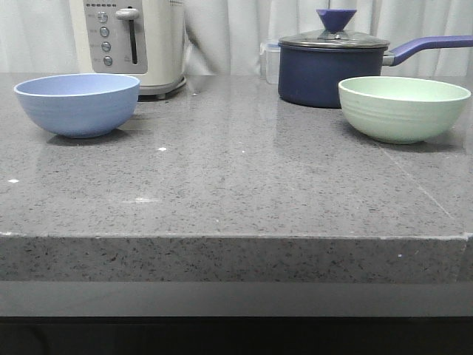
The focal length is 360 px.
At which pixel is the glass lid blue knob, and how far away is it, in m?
(336, 21), 0.554 m
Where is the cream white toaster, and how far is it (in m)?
(141, 40), 0.542 m
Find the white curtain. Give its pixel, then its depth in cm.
(224, 37), 83.6 cm
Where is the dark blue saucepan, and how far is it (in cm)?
(312, 66), 52.8 cm
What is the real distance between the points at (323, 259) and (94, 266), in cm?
15.9
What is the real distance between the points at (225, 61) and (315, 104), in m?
0.381
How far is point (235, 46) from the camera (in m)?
0.799
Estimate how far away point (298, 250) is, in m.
0.247
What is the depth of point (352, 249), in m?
0.247
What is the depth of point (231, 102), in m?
0.853
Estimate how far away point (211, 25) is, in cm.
82.4
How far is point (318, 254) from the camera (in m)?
0.249
